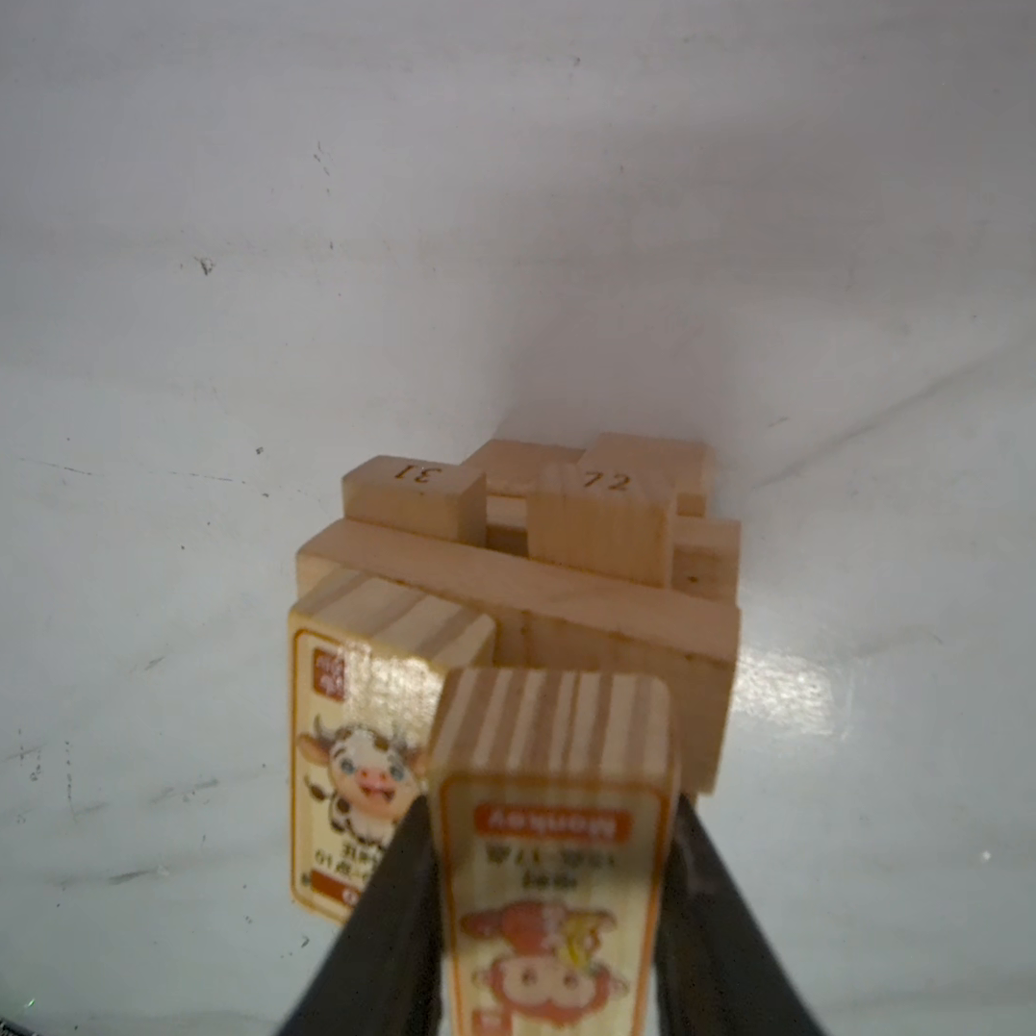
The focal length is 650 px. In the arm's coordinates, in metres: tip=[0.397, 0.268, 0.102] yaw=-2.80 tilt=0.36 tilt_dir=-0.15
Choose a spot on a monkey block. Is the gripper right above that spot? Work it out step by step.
Monkey block: pixel (553, 914)
Where the gripper would land: (538, 832)
Offset right in the image ≈ 0.006 m
Offset up in the image ≈ 0.001 m
Image right, in the arm's axes = (cos(yaw), sin(yaw)) = (cos(-2.80), sin(-2.80)) = (-0.942, -0.335)
Image up, in the arm's axes = (-sin(yaw), cos(yaw)) = (0.335, -0.942)
Move = offset right * image right + offset up * image up = 0.006 * (-0.942, -0.335) + 0.001 * (0.335, -0.942) = (-0.005, -0.003) m
Goal = tip + move = (0.397, 0.268) + (-0.005, -0.003) = (0.392, 0.265) m
Length of the move = sqrt((-0.005)^2 + (-0.003)^2) = 0.006 m
Lined up (within 0.02 m)? 0.006 < 0.02, so yes
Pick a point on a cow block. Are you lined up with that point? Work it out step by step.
Cow block: pixel (358, 765)
Where the gripper would land: (538, 832)
Offset right in the image ≈ -0.030 m
Offset up in the image ≈ 0.003 m
Image right, in the arm's axes = (cos(yaw), sin(yaw)) = (cos(-2.80), sin(-2.80)) = (-0.942, -0.335)
Image up, in the arm's axes = (-sin(yaw), cos(yaw)) = (0.335, -0.942)
Move = offset right * image right + offset up * image up = -0.030 * (-0.942, -0.335) + 0.003 * (0.335, -0.942) = (0.029, 0.007) m
Goal = tip + move = (0.397, 0.268) + (0.029, 0.007) = (0.426, 0.275) m
Length of the move = sqrt(0.029^2 + 0.007^2) = 0.030 m
Lined up (within 0.02 m)? 0.030 >= 0.02, so no
